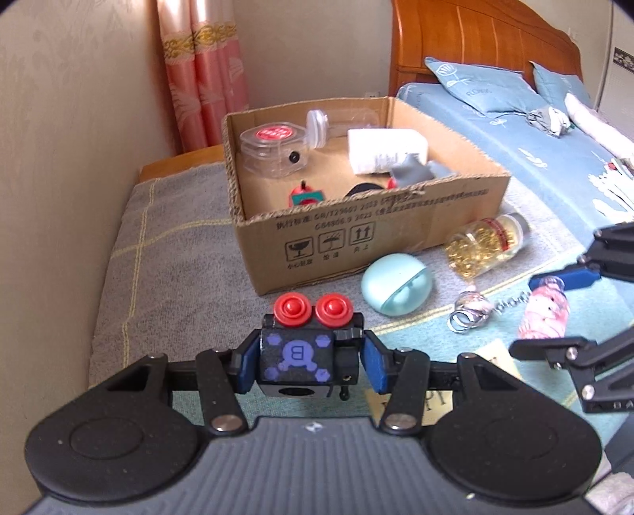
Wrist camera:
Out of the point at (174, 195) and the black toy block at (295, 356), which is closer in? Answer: the black toy block at (295, 356)
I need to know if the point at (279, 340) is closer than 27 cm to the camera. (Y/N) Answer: Y
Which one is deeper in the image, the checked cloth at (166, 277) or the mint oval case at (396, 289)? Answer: the checked cloth
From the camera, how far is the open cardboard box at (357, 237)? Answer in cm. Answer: roughly 22.2 cm
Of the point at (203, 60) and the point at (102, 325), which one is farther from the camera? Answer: the point at (203, 60)
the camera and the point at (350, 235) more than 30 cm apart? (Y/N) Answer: N
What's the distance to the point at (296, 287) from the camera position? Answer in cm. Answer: roughly 24.1 cm
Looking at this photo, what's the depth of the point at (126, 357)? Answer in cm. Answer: roughly 19.9 cm
